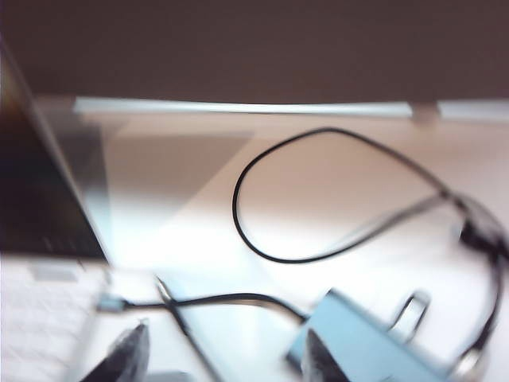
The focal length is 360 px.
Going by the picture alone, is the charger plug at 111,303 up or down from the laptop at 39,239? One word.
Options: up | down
down
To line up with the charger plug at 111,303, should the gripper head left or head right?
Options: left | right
left
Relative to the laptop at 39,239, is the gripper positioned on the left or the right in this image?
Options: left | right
right
